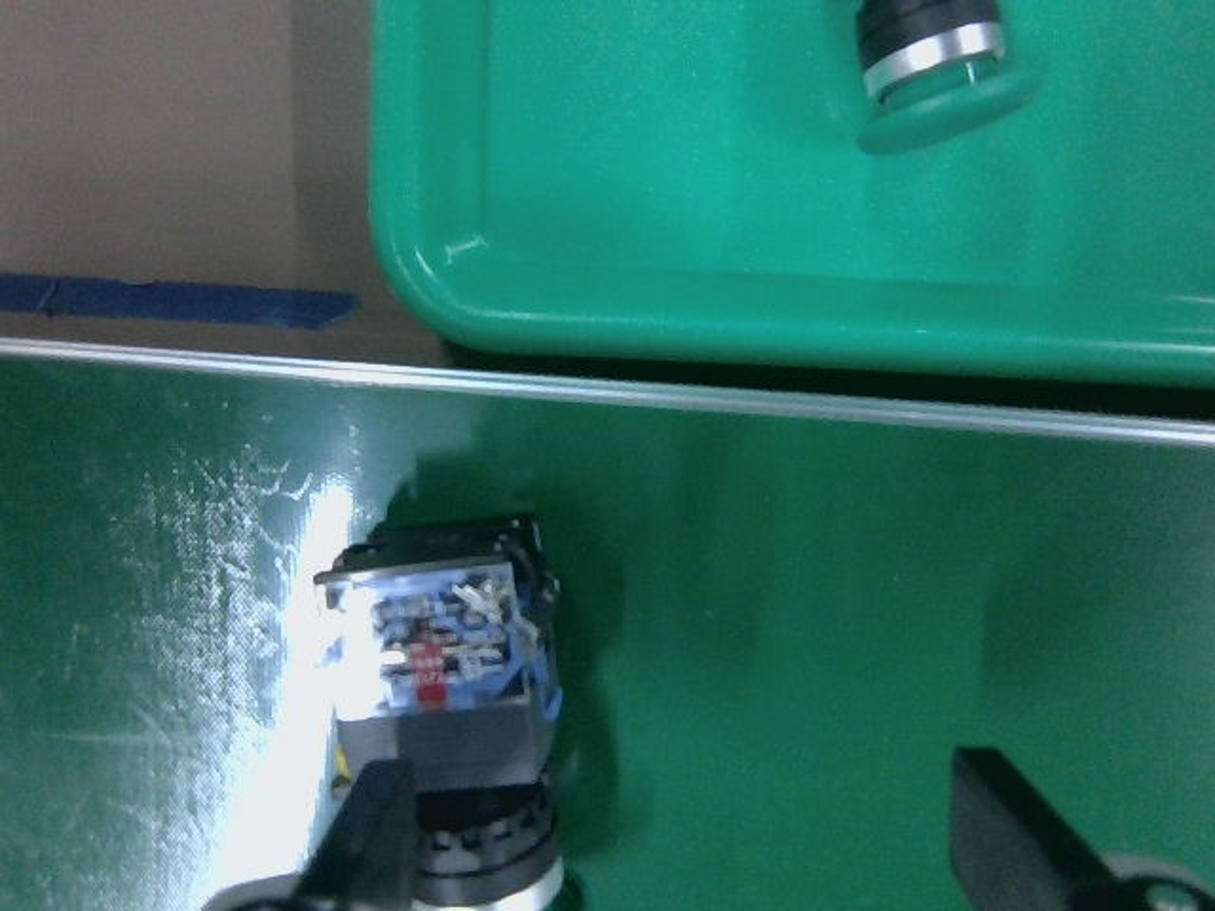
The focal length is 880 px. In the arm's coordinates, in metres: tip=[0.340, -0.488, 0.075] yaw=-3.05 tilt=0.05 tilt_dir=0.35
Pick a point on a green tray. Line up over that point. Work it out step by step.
Green tray: pixel (610, 179)
Spot straight below the gripper: (674, 739)
Gap right in the image ≈ -0.013 m
Gap up in the image ≈ 0.119 m
Image right, in the arm's axes = (cos(yaw), sin(yaw)) = (cos(-3.05), sin(-3.05)) = (-0.996, -0.091)
Image up, in the arm's axes = (-sin(yaw), cos(yaw)) = (0.091, -0.996)
Move = gap right · image right + gap up · image up = -0.013 · (-0.996, -0.091) + 0.119 · (0.091, -0.996) = (0.024, -0.117) m
Target = tip + move = (0.340, -0.488) + (0.024, -0.117) = (0.364, -0.605) m
Length of the move = √(0.024² + (-0.117)²) = 0.119 m
Lined up to begin with (within 0.02 m)? 0.119 ≥ 0.02, so no
